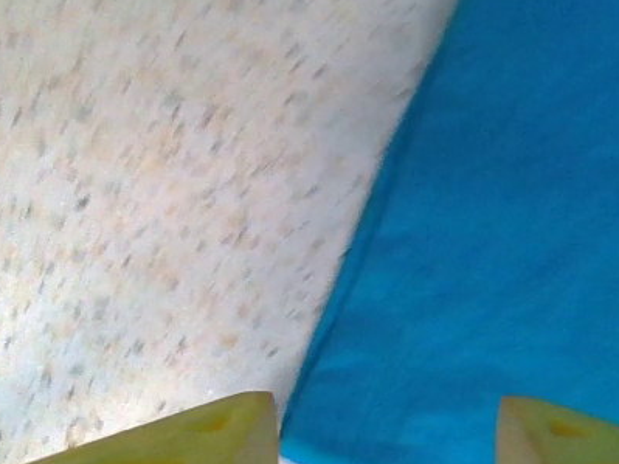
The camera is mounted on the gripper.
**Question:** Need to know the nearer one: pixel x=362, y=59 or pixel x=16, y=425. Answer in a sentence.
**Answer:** That's pixel x=362, y=59.

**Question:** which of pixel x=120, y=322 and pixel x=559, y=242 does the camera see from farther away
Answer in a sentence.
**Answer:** Pixel x=120, y=322 is farther.

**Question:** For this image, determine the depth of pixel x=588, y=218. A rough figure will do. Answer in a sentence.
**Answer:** Its depth is about 16 centimetres.

